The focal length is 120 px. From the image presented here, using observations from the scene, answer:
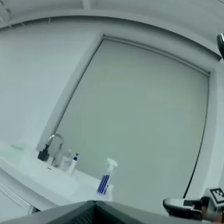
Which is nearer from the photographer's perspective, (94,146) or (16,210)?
(16,210)

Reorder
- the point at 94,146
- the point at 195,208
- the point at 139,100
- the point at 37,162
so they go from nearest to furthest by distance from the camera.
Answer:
the point at 195,208 < the point at 37,162 < the point at 94,146 < the point at 139,100

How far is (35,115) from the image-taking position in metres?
1.050

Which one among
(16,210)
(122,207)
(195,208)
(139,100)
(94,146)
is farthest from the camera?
(139,100)

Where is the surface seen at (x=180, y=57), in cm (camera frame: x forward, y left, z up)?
(161.3, -97.6, 81.7)

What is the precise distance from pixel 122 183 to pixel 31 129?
105.0 cm

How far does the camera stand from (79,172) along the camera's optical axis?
834 millimetres

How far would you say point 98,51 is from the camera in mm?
1628

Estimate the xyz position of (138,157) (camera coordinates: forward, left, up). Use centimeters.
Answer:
(110.7, -27.5, -44.8)

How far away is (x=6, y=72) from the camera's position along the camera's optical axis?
134.6 centimetres

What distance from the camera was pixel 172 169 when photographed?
1074 millimetres

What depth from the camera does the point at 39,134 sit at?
3.186ft

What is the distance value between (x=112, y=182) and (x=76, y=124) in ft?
2.336

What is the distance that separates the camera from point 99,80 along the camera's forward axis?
143.9cm

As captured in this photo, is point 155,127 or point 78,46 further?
point 78,46

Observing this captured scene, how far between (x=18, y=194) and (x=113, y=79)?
4.622ft

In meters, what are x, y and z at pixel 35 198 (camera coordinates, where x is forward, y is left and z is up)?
(0.371, 0.350, -0.378)

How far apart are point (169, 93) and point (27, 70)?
1.769 metres

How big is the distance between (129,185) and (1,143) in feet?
3.982

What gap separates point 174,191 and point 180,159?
0.347 metres

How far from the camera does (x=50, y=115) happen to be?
1054mm

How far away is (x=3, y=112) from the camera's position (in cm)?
108.3

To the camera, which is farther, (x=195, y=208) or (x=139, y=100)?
(x=139, y=100)
